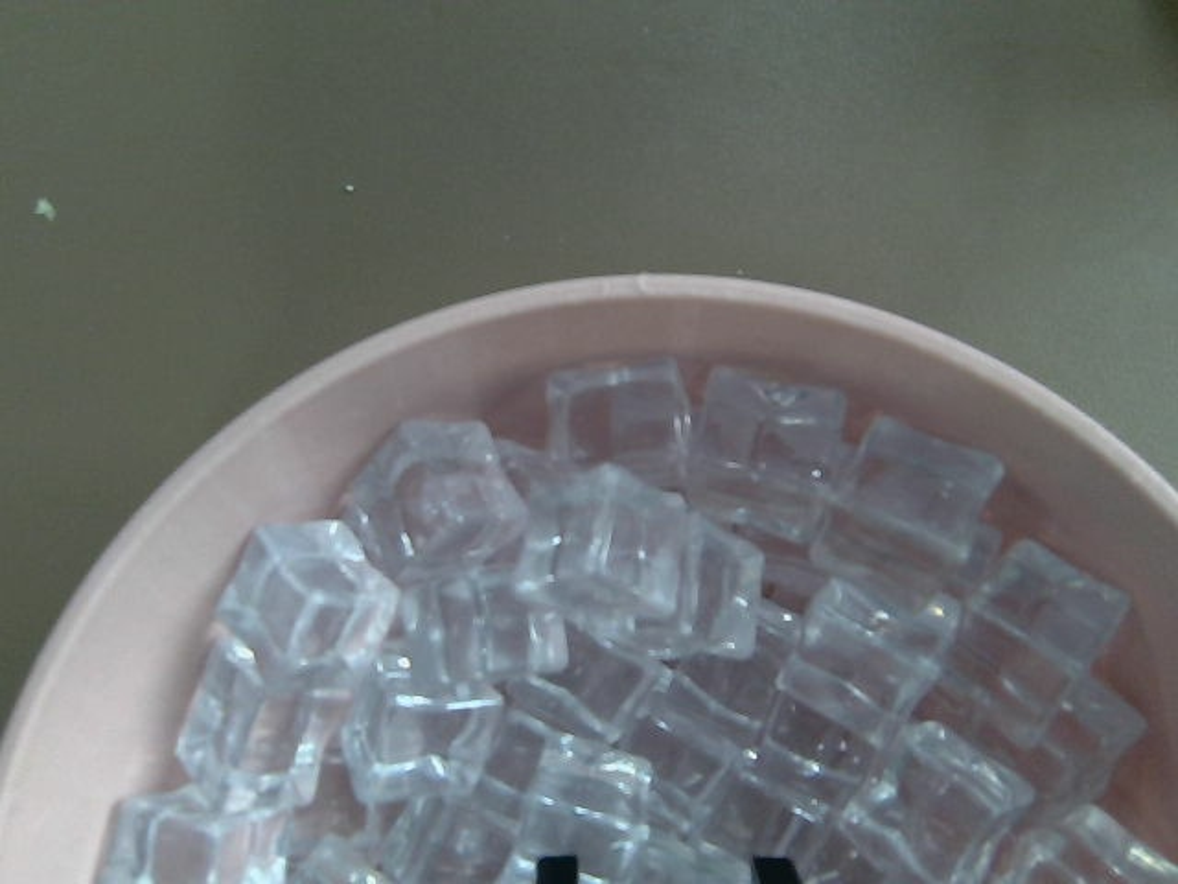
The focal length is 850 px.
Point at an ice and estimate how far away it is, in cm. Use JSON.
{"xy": [623, 413], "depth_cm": 15.2}
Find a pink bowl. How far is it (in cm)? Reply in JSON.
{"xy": [96, 719], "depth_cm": 13.6}
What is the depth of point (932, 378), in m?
0.129
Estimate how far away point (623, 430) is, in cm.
15.2
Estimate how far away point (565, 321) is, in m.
0.131
